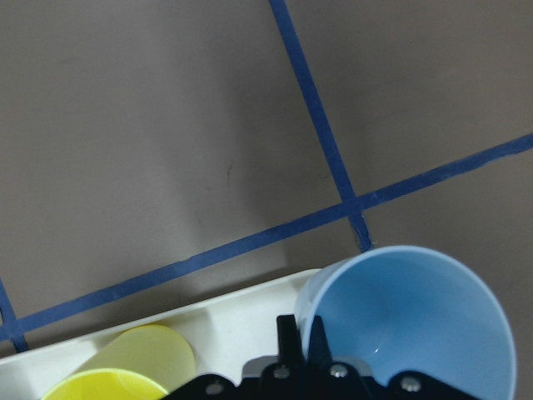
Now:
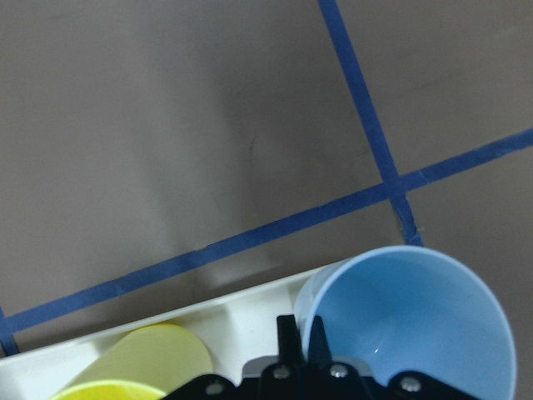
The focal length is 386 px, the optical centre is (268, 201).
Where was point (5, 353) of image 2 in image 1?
[16, 350]
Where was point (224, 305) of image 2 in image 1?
[206, 308]
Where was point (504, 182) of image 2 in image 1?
[447, 201]
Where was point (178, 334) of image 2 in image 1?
[165, 333]
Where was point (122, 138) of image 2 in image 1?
[118, 165]
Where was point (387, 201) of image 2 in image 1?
[346, 218]
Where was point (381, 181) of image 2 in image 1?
[340, 201]
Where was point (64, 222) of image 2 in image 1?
[68, 237]
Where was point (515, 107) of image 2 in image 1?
[456, 138]
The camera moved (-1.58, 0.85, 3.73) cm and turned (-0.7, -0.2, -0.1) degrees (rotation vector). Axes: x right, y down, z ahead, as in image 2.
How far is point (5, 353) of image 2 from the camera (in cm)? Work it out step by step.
In image 1: (16, 350)
Lens distortion: small
Without the rotation = (16, 350) rotated by (0.7, 0.2, 0.1) degrees = (19, 344)
Shift in x = 19 - 5 = 14 px
Pixels from centre = 19 - 268 = -249 px
Depth = (focal length * move right - pixels from centre * move ahead) / shift = (386 * (-1.58) - (-249) * 3.73) / 14 = (-609.88 - (-928.77)) / 14 = 318.89 / 14 = 22.8 cm
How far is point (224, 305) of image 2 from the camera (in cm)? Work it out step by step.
In image 1: (206, 308)
Lens distortion: small
Without the rotation = (206, 308) rotated by (0.7, 0.2, 0.1) degrees = (207, 303)
Shift in x = 207 - 224 = -17 px
Pixels from centre = 207 - 268 = -61 px
Depth = (focal length * move right - pixels from centre * move ahead) / shift = (386 * (-1.58) - (-61) * 3.73) / (-17) = (-609.88 - (-227.53)) / (-17) = -382.35 / (-17) = 22.5 cm
